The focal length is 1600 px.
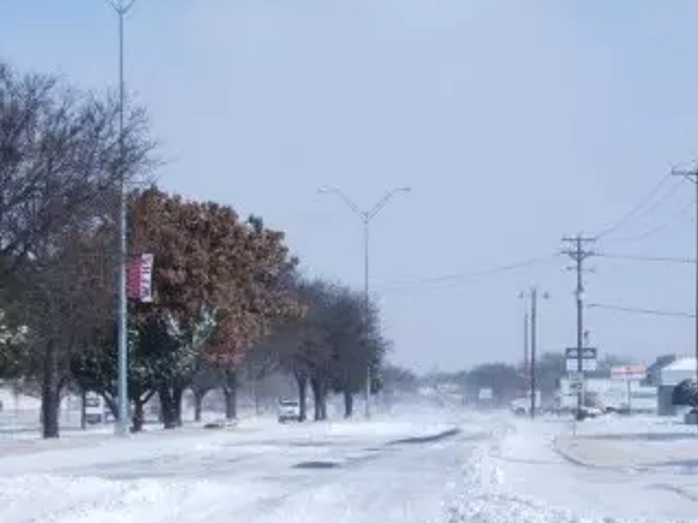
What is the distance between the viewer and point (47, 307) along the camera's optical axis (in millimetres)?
50089

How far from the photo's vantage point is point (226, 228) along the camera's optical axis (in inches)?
2702

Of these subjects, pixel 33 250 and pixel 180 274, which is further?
pixel 180 274

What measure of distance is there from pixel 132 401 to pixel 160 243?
31.6ft

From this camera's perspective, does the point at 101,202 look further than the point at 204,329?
No

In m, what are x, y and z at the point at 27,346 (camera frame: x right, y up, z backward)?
(-8.80, -2.34, -43.91)

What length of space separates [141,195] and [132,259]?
39.0 feet

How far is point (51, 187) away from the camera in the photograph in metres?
48.9

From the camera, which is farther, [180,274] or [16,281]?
[180,274]

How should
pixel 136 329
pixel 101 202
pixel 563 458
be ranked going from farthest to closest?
pixel 136 329, pixel 101 202, pixel 563 458

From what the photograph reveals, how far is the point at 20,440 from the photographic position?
51.3 meters

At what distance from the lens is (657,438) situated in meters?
60.9

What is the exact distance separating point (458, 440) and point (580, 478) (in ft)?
77.7

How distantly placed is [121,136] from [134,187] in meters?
3.64

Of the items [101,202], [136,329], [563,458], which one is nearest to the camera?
[563,458]

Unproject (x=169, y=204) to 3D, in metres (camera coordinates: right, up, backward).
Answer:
(-7.42, 2.35, -66.48)

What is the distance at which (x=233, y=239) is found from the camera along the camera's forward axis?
69.1 m

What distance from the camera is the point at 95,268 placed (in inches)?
2097

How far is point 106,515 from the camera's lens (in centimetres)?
2198

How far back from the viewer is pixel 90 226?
173 feet

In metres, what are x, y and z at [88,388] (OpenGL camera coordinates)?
(-11.04, -5.38, -68.01)

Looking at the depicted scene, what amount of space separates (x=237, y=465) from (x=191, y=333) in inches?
1048

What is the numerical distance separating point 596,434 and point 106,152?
26.9m
